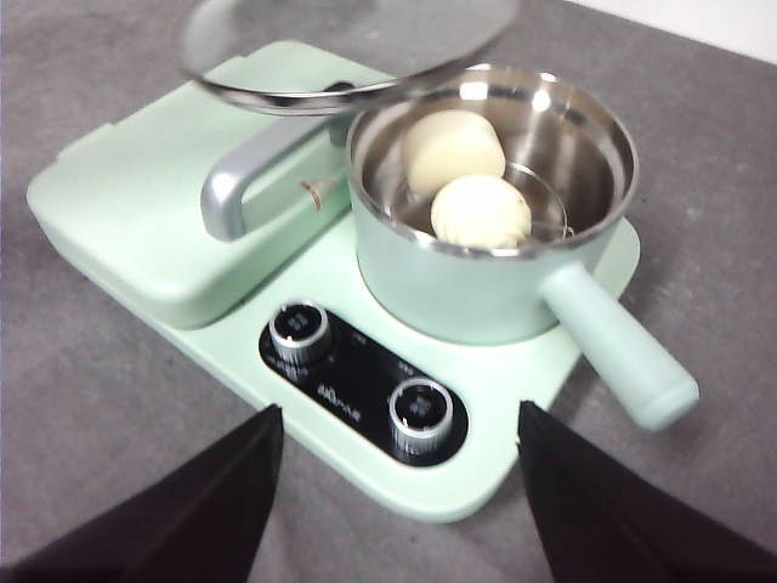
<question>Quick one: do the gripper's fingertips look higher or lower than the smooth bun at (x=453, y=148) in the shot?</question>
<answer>The gripper's fingertips are lower in the shot.</answer>
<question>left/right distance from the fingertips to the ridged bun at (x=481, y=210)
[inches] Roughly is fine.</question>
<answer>Looks like 2 in right.</answer>
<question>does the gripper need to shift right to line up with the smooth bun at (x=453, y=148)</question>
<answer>yep</answer>
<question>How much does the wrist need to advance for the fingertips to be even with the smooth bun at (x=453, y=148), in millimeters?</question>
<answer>232 mm or so.</answer>
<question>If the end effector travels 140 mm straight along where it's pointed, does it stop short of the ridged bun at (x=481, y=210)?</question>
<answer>yep</answer>
